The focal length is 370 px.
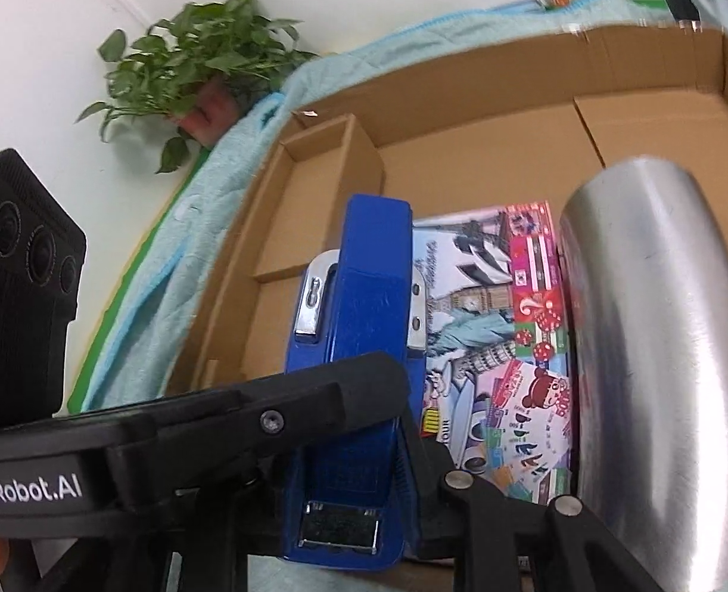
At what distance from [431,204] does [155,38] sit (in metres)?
0.689

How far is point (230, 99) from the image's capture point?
67.3 cm

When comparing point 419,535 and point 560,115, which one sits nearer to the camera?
point 419,535

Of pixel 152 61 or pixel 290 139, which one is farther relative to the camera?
pixel 152 61

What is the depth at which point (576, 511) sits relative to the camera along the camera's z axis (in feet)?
0.200

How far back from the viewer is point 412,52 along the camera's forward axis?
1.841 ft

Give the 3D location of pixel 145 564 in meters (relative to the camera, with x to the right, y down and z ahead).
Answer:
(-0.044, 0.054, 0.049)

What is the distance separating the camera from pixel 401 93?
316mm

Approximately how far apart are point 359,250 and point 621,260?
8.9 centimetres

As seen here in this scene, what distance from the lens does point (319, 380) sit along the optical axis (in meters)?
0.082

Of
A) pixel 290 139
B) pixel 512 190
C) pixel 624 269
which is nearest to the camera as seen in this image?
pixel 624 269

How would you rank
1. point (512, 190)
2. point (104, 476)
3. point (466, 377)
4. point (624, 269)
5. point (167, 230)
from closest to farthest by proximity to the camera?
point (104, 476) < point (624, 269) < point (466, 377) < point (512, 190) < point (167, 230)

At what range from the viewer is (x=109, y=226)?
2.052 feet

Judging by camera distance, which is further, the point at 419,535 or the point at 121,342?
the point at 121,342

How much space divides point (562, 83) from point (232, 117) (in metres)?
0.668

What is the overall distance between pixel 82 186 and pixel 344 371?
0.779 metres

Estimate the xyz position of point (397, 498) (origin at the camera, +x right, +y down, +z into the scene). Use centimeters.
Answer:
(1.0, 5.8, 9.4)

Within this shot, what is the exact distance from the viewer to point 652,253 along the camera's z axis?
91 millimetres

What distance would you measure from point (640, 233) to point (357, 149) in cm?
24.5

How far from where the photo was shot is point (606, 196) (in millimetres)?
108

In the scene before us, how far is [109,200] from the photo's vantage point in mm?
624

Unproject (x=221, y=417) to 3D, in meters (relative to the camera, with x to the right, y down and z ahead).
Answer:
(-0.027, 0.023, 0.064)

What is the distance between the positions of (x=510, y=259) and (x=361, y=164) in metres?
0.174
